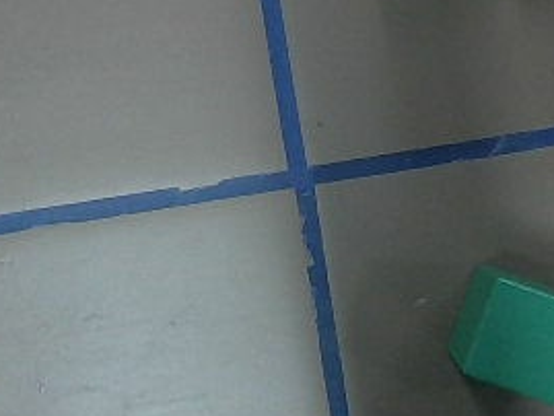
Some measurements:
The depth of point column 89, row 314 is 49.7 centimeters.
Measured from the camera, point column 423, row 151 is 48.8 centimeters away.
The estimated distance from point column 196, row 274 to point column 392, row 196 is 10.9 centimeters.
